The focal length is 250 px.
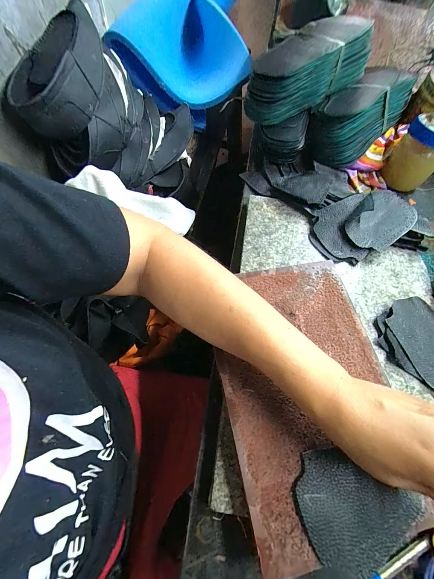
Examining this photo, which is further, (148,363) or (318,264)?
(148,363)

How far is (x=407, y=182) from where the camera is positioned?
43.1cm

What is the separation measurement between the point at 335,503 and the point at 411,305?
0.24 m

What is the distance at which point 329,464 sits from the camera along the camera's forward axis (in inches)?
9.14

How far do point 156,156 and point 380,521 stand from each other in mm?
798

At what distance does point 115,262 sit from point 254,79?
1.199 ft

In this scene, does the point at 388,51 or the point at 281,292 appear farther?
the point at 388,51

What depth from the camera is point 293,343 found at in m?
0.21

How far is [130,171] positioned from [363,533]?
29.97 inches

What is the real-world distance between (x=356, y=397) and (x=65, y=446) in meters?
0.24

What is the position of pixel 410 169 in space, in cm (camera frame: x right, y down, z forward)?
(32.7, -20.3, 41.6)

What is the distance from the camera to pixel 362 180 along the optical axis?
1.478 ft

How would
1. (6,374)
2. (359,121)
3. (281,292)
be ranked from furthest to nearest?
(359,121) > (281,292) > (6,374)

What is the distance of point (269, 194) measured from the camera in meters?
0.41

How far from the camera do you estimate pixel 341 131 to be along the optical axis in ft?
1.34

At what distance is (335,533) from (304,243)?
1.058 ft

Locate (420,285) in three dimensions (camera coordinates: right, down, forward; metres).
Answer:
(0.291, -0.006, 0.350)

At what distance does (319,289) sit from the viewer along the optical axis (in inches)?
12.27

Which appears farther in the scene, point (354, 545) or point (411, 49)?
point (411, 49)

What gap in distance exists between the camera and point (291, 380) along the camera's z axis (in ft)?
0.66

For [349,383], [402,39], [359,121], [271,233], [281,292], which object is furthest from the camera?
[402,39]

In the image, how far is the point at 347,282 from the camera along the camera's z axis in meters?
0.34

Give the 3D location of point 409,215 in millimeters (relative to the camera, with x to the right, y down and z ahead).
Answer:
(289, -111, 369)
